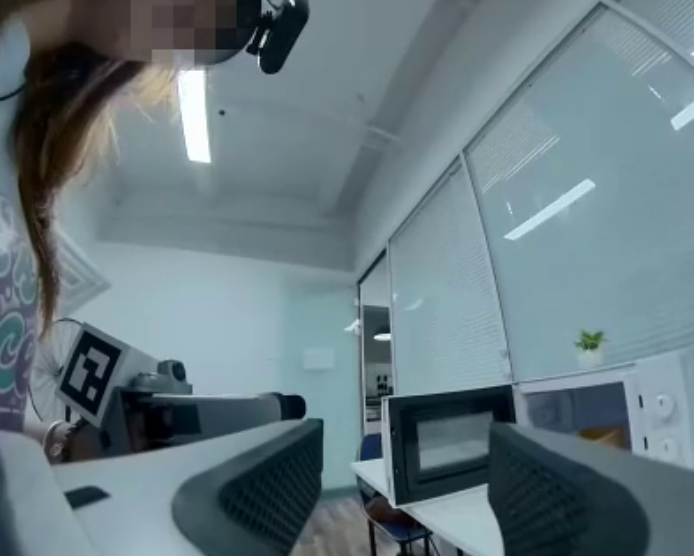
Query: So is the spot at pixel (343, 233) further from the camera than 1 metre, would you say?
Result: Yep.
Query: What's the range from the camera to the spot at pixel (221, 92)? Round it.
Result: 2.1 metres.
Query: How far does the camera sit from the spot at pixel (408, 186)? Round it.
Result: 2.0 metres.
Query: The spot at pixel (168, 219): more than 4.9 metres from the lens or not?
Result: Nope.
